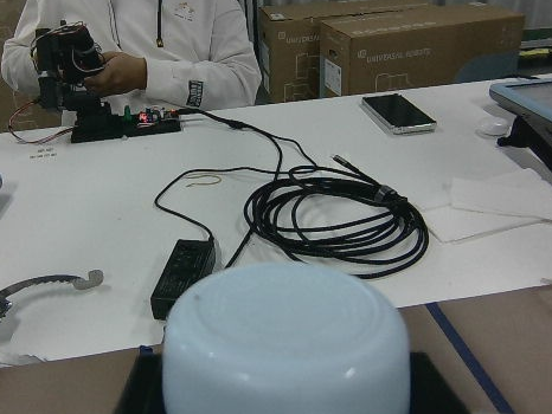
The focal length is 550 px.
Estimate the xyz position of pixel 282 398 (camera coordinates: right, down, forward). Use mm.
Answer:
(1, 36, 107)

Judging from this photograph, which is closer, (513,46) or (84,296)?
(84,296)

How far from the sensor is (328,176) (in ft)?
2.603

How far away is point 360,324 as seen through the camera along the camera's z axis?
0.408 feet

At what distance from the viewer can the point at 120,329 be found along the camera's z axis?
0.566 metres

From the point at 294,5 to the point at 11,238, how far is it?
2.785 m

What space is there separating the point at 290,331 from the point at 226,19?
129.7 centimetres

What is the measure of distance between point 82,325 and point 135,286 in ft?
0.250

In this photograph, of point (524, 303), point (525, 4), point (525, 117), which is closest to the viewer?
point (524, 303)

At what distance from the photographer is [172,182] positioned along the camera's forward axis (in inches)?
32.68

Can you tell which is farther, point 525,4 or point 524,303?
point 525,4

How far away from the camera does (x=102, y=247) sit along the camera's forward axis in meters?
0.687

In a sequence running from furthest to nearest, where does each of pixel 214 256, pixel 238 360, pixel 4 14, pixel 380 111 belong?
pixel 4 14 → pixel 380 111 → pixel 214 256 → pixel 238 360

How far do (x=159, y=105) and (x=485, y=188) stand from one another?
74.5 centimetres

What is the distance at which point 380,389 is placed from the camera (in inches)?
4.52

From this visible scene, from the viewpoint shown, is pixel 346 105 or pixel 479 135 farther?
pixel 346 105

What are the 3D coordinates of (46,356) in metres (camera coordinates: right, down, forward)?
(-0.225, 0.147, 0.534)

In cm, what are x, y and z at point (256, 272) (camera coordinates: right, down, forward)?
(-0.5, 1.7, 14.7)

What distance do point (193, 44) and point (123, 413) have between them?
1.229m

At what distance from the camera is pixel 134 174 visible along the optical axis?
85.6 cm

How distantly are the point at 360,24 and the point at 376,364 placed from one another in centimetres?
277.6

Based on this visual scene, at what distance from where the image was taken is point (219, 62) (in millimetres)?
1299

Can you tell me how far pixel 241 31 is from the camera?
4.391 feet
